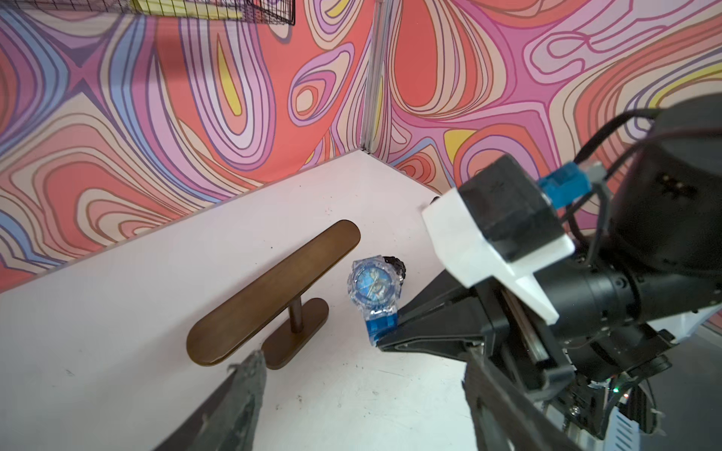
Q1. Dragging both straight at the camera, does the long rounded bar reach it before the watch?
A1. no

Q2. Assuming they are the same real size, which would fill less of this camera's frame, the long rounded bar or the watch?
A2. the long rounded bar

